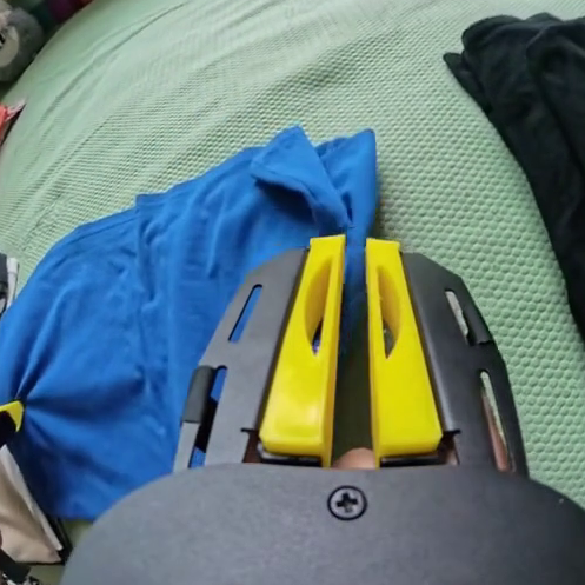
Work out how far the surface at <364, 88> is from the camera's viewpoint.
Roughly 25.7 cm from the viewpoint.

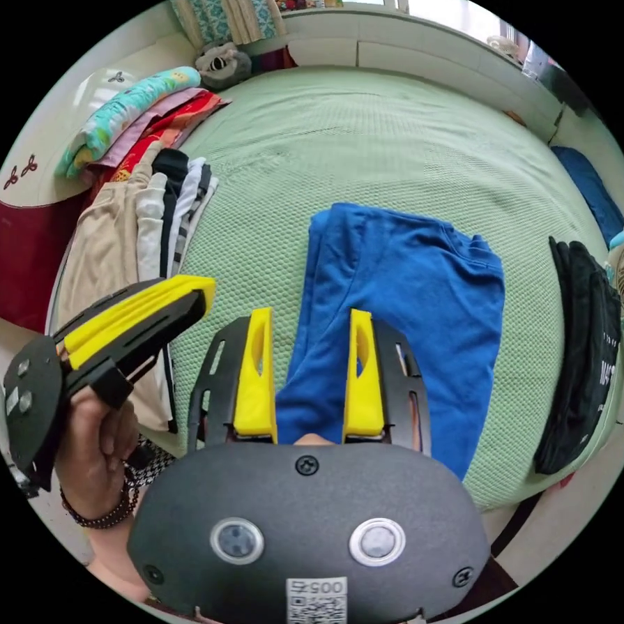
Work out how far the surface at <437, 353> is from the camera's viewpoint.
Roughly 16.3 cm from the viewpoint.

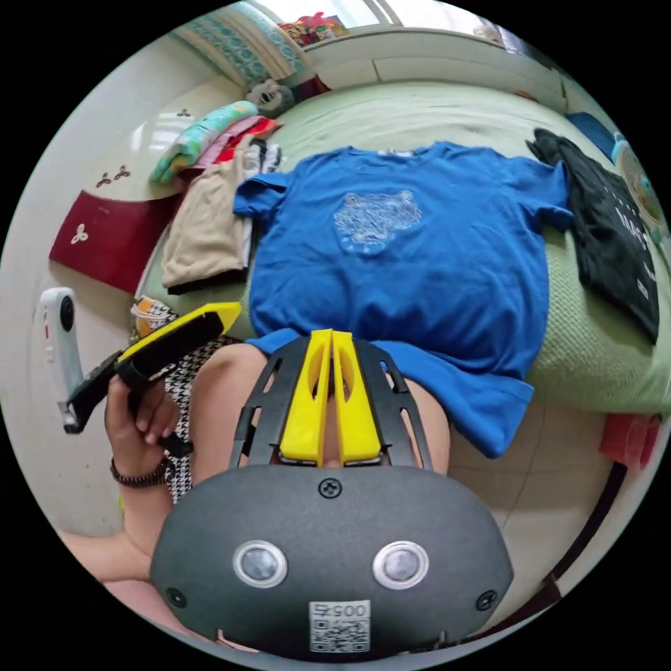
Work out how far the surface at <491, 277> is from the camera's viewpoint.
Roughly 15.9 cm from the viewpoint.

